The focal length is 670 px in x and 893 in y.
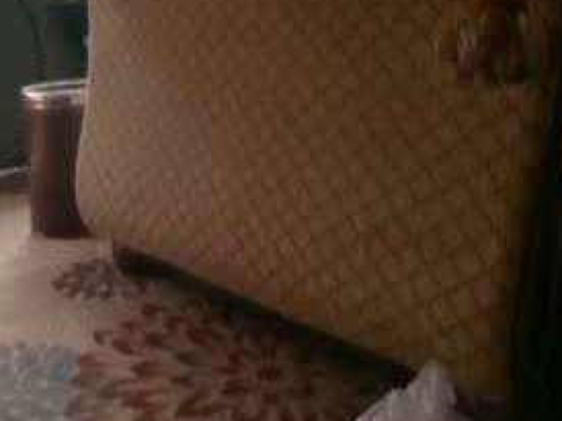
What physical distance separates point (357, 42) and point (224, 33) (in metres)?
0.227

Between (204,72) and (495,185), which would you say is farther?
(204,72)

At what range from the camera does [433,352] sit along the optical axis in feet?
2.500

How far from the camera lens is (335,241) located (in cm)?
83.4

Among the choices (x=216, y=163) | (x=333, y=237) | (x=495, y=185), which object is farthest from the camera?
(x=216, y=163)

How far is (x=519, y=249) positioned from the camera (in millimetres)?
709

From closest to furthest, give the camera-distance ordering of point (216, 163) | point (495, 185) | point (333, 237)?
point (495, 185) → point (333, 237) → point (216, 163)

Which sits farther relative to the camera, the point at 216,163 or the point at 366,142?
the point at 216,163

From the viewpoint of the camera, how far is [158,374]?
2.873 feet

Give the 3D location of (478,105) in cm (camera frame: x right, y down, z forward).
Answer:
(19.0, -7.6, 71.2)

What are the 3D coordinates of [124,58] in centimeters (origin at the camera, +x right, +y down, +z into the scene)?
(-26.8, -19.4, 111.4)

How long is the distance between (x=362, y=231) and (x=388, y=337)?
97 mm

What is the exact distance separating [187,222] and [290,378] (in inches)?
9.91

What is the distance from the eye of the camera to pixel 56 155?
1377mm

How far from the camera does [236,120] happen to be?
36.79 inches

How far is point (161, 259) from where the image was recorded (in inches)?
43.38

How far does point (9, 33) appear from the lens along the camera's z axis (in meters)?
1.947

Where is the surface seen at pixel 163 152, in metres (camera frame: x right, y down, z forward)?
(-0.189, -0.069, 1.047)

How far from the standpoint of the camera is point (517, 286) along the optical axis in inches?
28.07

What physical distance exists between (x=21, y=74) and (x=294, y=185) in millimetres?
1409

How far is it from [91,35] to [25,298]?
1.211ft

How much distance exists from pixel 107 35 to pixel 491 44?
757mm
